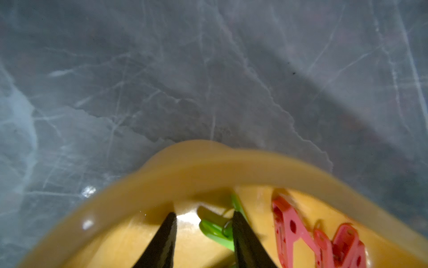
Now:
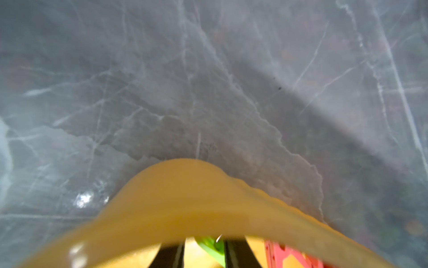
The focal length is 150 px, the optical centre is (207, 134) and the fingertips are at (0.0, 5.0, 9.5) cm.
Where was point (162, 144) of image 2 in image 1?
[178, 127]
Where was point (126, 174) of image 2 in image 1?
[144, 156]
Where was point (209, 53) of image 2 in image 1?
[225, 36]
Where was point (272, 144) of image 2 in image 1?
[284, 129]
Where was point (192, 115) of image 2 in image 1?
[208, 99]
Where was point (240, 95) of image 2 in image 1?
[255, 80]
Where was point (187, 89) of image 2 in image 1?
[203, 72]
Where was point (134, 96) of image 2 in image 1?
[152, 79]
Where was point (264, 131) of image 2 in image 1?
[277, 116]
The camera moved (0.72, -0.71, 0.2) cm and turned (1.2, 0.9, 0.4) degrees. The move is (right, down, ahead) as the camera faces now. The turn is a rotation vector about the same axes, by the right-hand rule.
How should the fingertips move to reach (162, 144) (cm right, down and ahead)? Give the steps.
Same point in image 1: (178, 127)
Lens distortion: small
Corrected for the turn = (178, 127) rotated by (-1.2, -0.9, -0.4) degrees = (176, 130)
Shift in x = 176 - 162 = 14 px
Pixels from centre = 176 - 207 = -31 px
Depth = (focal length · move right - pixels from centre · move ahead) / shift = (150 · 0.72 - (-31) · 0.2) / 14 = (108 - (-6.2)) / 14 = 114.2 / 14 = 8.2 cm
Right of the camera = (x - centre x) · depth / focal length = (162 - 207) · 8.2 / 150 = -2.5 cm
Down from the camera = (y - centre y) · depth / focal length = (144 - 134) · 8.2 / 150 = 0.5 cm
From the fingertips = (right, down, depth) - fingertips = (-2.5, 0.5, 8.2) - (0.0, 5.0, 9.5) = (-2.5, -4.5, -1.3) cm
If I closed now, would that point be between the fingertips? no
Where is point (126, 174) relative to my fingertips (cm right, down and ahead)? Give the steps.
Same point in image 1: (144, 156)
Lens distortion: small
Corrected for the turn = (144, 156) rotated by (-1.2, -0.9, -0.4) degrees = (141, 160)
Shift in x = 141 - 126 = 15 px
Pixels from centre = 141 - 207 = -66 px
Depth = (focal length · move right - pixels from centre · move ahead) / shift = (150 · 0.72 - (-66) · 0.2) / 15 = (108 - (-13.2)) / 15 = 121.2 / 15 = 8.1 cm
Right of the camera ≈ -4.3 cm
Down from the camera ≈ 2.0 cm
From the fingertips = (right, down, depth) - fingertips = (-4.3, 2.0, 8.1) - (0.0, 5.0, 9.5) = (-4.3, -3.0, -1.4) cm
If I closed now, would that point be between the fingertips? no
